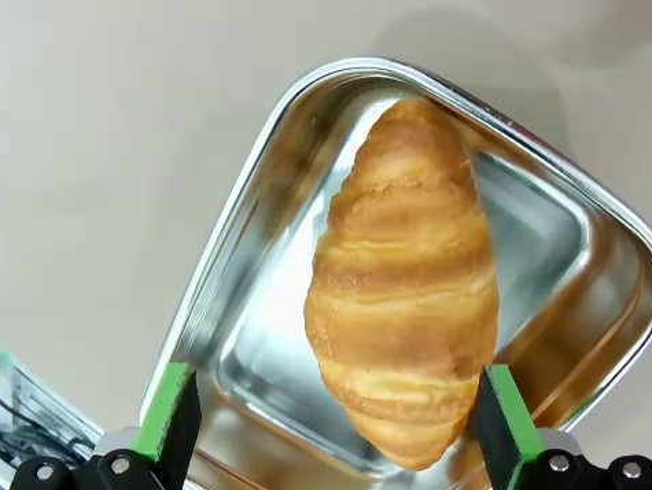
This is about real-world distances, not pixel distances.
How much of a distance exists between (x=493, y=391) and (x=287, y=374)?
120mm

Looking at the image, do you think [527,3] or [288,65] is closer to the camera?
[527,3]

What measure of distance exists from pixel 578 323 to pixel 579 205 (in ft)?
0.143

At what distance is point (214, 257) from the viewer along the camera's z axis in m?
0.148

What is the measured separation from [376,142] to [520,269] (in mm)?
76

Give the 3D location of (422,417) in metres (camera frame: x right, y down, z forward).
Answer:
(0.033, 0.060, 0.163)

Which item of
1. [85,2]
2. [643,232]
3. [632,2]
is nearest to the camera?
[643,232]

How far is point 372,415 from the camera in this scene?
0.168 metres

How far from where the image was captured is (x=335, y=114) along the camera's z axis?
17.5 centimetres

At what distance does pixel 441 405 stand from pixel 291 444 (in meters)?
0.107

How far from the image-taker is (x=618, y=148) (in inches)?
6.16

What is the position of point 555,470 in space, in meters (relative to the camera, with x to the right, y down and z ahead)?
(0.045, 0.045, 0.085)

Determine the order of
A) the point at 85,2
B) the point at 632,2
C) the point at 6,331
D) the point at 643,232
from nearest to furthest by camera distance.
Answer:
1. the point at 643,232
2. the point at 632,2
3. the point at 85,2
4. the point at 6,331

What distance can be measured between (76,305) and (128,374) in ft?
0.155

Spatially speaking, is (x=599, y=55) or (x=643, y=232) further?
(x=599, y=55)

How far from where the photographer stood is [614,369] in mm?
129

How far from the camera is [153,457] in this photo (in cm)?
9.7

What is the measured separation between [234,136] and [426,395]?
12.0 centimetres

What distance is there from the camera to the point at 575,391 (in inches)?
5.66

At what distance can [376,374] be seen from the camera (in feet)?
0.507

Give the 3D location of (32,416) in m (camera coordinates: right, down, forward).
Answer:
(-0.358, 0.211, 0.511)

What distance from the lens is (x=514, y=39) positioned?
153 mm

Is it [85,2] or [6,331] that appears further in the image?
[6,331]
